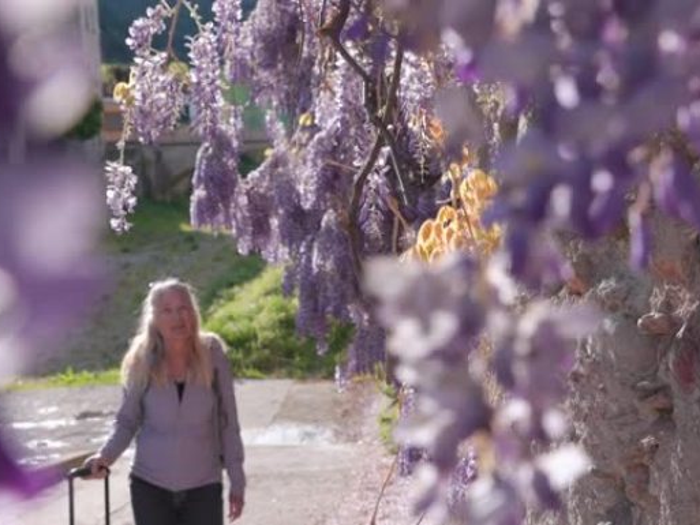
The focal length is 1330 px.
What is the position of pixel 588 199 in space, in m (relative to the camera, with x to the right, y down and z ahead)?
(0.13, -0.04, 0.75)

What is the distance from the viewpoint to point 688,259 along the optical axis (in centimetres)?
242

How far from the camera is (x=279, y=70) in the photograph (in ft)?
21.2

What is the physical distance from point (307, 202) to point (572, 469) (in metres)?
5.76

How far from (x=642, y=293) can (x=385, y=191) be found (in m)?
2.83

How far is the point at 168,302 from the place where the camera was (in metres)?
4.25

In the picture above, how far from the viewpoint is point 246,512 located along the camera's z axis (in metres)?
6.95

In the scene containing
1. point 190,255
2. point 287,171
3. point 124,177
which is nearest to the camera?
point 124,177

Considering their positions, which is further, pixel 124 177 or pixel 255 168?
pixel 255 168

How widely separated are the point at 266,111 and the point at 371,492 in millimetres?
2175

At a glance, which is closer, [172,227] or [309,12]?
[309,12]

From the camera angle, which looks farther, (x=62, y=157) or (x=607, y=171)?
(x=607, y=171)

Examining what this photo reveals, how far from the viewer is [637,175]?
797 millimetres

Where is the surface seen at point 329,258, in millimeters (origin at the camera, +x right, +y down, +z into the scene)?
(-95, -19, 6167)

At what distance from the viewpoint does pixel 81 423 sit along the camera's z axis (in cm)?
1004

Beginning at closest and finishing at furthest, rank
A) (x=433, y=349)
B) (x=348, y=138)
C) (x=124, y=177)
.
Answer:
(x=433, y=349) → (x=124, y=177) → (x=348, y=138)

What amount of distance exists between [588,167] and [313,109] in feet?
18.5

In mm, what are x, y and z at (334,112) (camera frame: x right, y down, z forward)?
(-64, -638, 5660)

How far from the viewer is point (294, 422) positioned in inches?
377

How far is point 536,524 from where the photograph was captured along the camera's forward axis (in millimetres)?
2855

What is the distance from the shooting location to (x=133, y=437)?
4409 mm

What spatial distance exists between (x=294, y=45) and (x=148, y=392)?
247 centimetres

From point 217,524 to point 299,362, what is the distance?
7.39 meters
